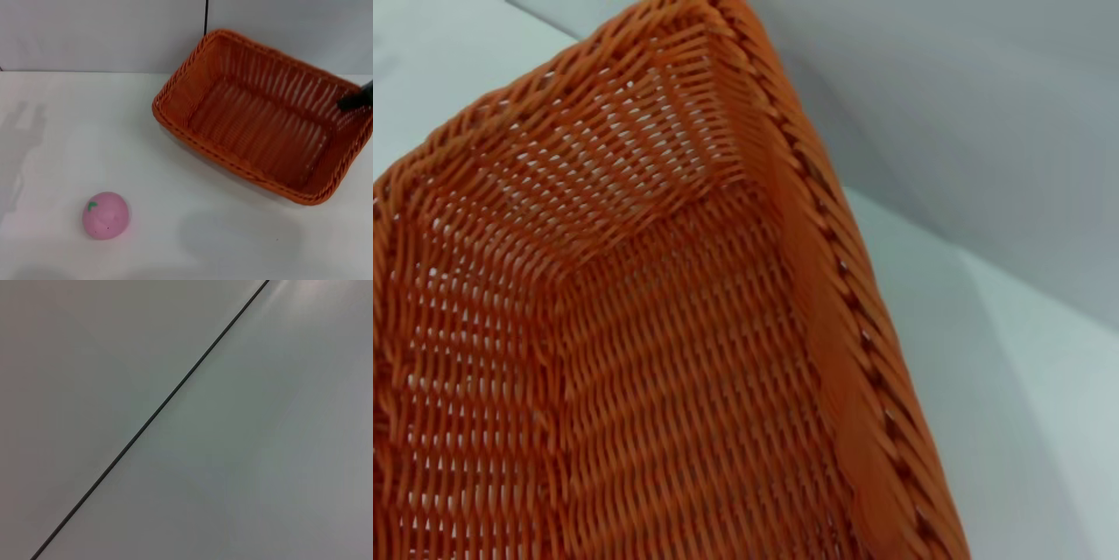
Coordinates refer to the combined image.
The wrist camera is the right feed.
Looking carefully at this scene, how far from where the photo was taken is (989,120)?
0.861 feet

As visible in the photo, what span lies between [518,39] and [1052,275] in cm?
40.4

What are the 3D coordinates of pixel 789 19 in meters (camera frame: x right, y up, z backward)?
(0.015, 0.110, -0.298)

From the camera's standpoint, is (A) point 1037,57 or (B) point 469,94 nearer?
(A) point 1037,57

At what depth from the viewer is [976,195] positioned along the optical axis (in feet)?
1.017

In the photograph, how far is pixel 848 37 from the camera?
0.917ft

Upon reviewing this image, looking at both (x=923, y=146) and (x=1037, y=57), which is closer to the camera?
(x=1037, y=57)

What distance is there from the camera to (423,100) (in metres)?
0.517

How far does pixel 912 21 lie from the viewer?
247mm

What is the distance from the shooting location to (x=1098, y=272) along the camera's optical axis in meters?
0.293

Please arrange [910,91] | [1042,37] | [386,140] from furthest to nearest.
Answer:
[386,140], [910,91], [1042,37]

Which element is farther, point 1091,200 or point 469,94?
point 469,94

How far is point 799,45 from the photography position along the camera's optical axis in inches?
12.16

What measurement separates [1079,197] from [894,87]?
82 millimetres

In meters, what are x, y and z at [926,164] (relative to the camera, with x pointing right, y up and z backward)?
(0.077, 0.053, -0.317)

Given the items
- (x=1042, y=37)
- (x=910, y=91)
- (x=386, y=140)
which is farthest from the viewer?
(x=386, y=140)

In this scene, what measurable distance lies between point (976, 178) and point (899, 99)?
1.86 inches

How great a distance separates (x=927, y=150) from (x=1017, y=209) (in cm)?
4.5

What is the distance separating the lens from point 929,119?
28.8cm

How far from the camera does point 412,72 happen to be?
535 millimetres

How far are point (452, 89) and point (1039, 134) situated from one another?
16.58 inches

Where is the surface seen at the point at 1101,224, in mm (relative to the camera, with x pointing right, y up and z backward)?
(131, 21, -268)

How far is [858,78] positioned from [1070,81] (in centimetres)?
9.8
